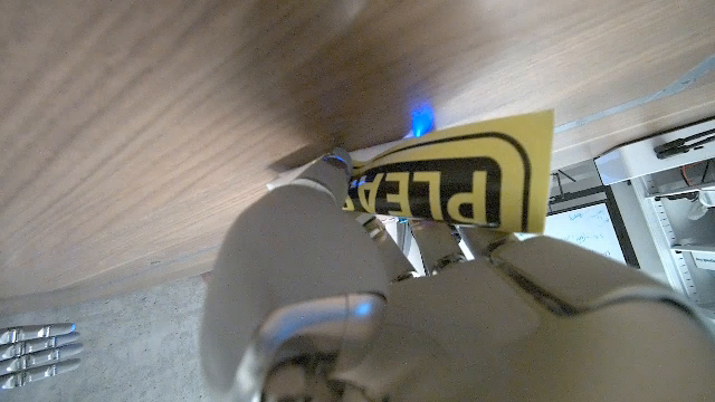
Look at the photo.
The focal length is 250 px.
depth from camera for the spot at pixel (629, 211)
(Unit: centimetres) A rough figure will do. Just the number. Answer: 157
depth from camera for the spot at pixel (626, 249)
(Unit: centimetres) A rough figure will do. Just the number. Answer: 151
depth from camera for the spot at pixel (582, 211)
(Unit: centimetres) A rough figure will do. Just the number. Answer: 159
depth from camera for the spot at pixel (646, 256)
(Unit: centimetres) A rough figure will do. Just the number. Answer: 150
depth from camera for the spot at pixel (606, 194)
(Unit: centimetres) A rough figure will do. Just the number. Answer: 158
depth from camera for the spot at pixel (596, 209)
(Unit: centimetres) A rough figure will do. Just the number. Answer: 156
